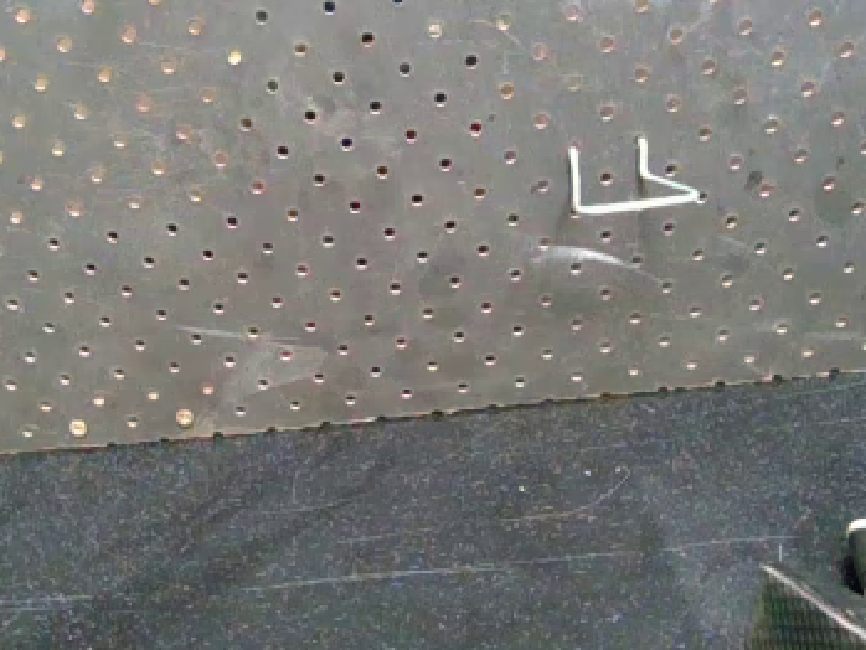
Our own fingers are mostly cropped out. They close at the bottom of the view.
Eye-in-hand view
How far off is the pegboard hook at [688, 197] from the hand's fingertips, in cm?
approx. 28.3 centimeters
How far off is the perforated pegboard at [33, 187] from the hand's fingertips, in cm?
approx. 28.4 centimeters
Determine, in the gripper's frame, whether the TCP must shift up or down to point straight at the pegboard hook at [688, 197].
down
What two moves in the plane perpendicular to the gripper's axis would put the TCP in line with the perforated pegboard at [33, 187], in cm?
14.3 centimeters to the left; 2.4 centimeters down
